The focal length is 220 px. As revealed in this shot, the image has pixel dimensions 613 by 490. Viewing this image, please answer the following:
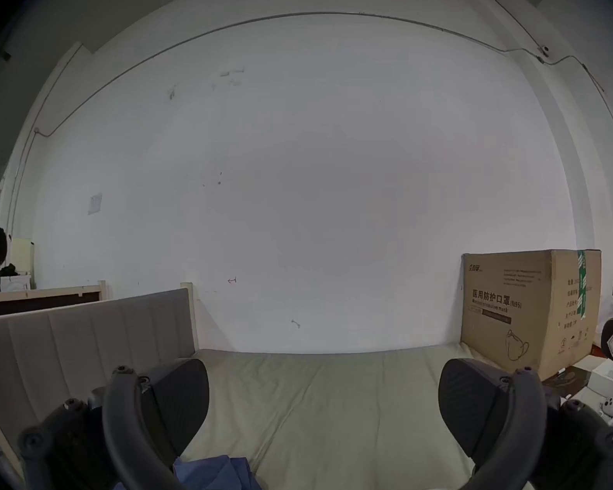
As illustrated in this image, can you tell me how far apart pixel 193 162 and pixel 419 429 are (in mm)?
1623

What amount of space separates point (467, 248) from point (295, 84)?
1.43 meters

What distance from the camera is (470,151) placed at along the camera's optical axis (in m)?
1.03

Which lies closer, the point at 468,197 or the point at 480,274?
the point at 480,274

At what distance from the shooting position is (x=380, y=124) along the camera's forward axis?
43.45 inches

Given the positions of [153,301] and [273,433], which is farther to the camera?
[153,301]

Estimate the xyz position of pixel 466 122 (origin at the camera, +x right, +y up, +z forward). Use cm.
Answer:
(100.5, 82.3, 103.3)

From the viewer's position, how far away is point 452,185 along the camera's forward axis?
40.74 inches

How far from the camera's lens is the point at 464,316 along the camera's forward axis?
954 millimetres

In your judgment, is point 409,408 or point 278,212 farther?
point 278,212

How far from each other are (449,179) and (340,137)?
65.9cm

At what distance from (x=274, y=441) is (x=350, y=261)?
834 millimetres

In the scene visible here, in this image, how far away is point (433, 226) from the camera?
1.04m

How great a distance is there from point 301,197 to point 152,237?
0.97 meters

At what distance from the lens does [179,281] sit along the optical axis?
1142 mm

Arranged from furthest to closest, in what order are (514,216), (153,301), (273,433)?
(514,216) → (153,301) → (273,433)

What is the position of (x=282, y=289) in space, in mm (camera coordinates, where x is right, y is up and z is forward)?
(-123, -222, 1082)

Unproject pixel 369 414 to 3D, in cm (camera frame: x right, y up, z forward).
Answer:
(17.8, -50.1, 50.5)

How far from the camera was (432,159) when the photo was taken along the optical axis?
41.61 inches

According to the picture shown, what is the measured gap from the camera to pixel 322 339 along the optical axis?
1039 millimetres

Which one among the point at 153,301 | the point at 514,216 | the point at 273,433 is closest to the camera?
the point at 273,433

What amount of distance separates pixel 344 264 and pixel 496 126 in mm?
1461

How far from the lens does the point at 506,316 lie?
0.62 metres
